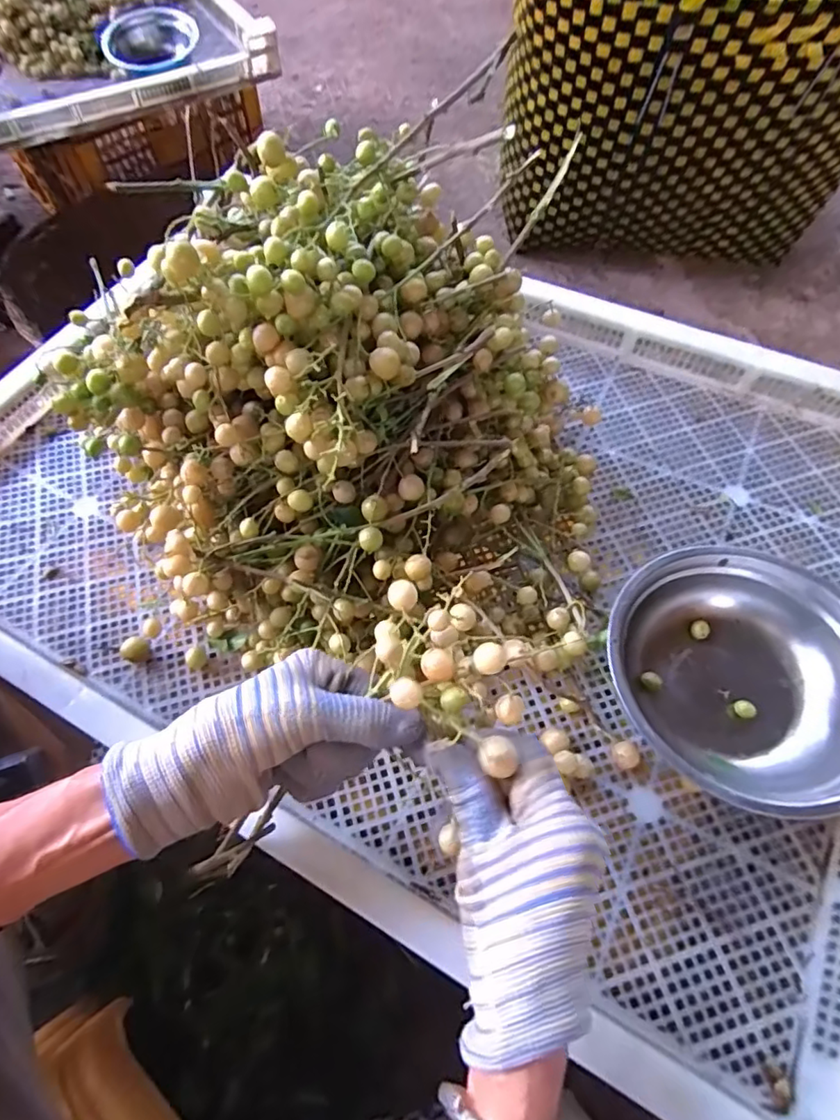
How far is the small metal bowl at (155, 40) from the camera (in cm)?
99.1
